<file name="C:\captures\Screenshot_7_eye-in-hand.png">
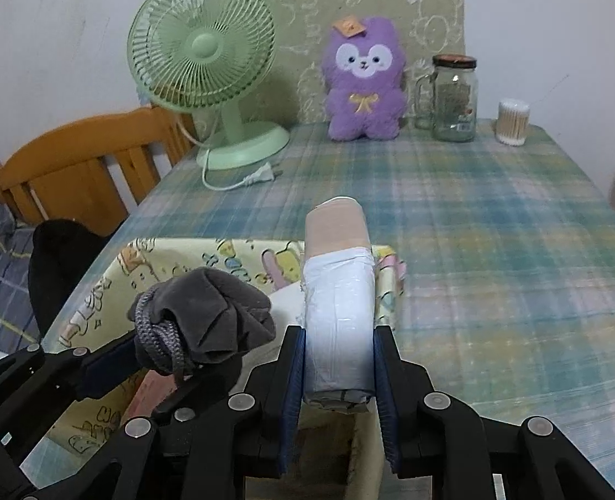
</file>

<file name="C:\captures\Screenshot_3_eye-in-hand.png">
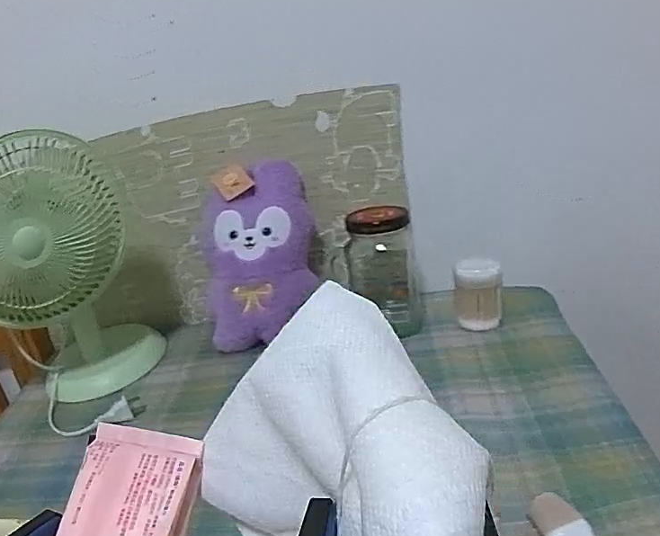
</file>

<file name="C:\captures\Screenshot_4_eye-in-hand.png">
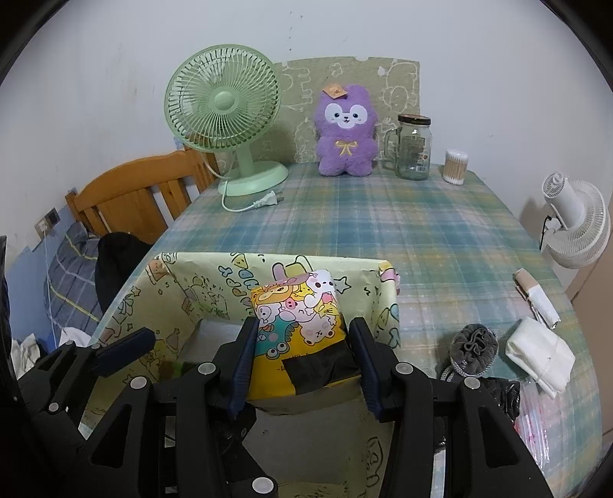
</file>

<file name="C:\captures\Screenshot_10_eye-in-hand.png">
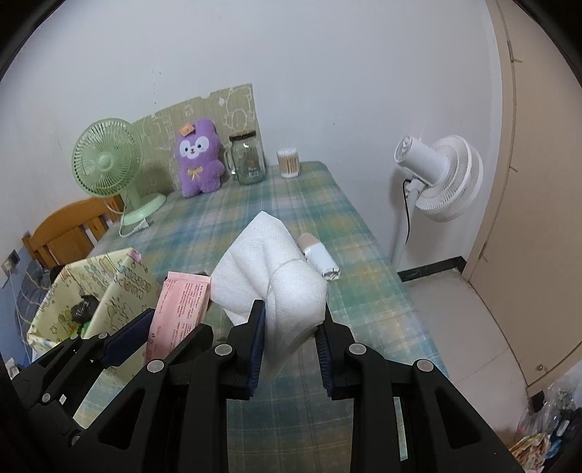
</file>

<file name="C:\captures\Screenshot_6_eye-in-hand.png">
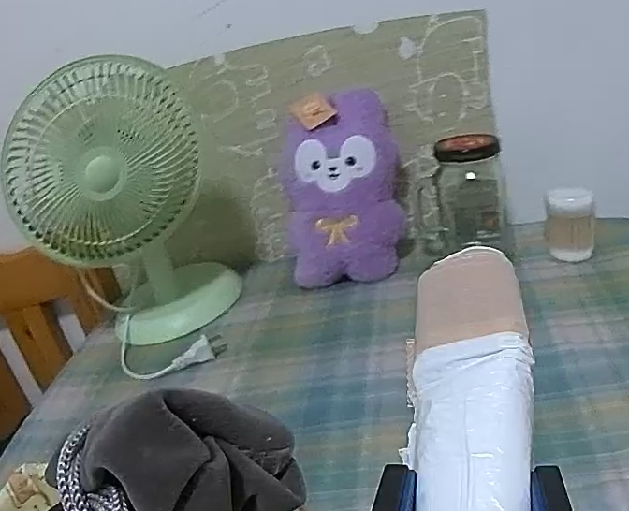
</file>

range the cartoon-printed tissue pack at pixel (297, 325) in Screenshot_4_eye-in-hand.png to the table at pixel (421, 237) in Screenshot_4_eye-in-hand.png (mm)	270
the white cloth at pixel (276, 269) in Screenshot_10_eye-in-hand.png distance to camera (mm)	107
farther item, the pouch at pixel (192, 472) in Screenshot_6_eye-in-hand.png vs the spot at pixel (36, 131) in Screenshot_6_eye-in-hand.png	spot at pixel (36, 131) in Screenshot_6_eye-in-hand.png
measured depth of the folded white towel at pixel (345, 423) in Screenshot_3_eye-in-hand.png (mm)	114
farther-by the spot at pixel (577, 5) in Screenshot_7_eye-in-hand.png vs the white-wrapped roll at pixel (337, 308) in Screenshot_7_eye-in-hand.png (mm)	234
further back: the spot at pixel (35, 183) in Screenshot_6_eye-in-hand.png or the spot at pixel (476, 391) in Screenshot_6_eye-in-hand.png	spot at pixel (35, 183) in Screenshot_6_eye-in-hand.png
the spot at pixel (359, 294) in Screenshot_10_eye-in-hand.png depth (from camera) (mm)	257
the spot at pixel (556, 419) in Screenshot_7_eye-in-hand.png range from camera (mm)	166
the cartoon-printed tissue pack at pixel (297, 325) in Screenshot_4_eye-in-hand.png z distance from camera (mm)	107
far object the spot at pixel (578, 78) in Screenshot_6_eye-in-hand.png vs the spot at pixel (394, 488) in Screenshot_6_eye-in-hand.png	spot at pixel (578, 78) in Screenshot_6_eye-in-hand.png
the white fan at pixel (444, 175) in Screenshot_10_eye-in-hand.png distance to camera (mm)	498
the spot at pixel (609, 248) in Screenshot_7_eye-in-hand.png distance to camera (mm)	267
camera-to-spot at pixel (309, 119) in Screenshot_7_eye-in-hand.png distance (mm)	637
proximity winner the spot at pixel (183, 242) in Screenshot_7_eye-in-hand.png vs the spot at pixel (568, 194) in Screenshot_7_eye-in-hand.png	spot at pixel (183, 242) in Screenshot_7_eye-in-hand.png
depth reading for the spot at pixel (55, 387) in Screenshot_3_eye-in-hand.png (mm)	617
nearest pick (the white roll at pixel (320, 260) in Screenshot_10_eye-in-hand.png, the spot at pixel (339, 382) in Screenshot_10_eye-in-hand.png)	spot at pixel (339, 382) in Screenshot_10_eye-in-hand.png
